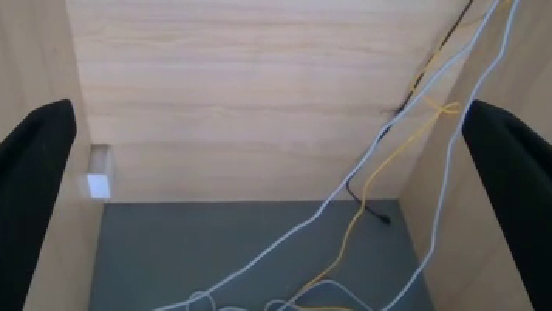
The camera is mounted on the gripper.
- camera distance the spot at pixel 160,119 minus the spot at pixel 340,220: -23.0 cm
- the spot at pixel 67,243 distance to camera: 84.4 cm
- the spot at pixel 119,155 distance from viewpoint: 106.7 cm
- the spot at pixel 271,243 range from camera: 118.0 cm
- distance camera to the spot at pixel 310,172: 119.3 cm
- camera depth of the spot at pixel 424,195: 117.6 cm
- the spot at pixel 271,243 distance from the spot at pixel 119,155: 38.3 cm
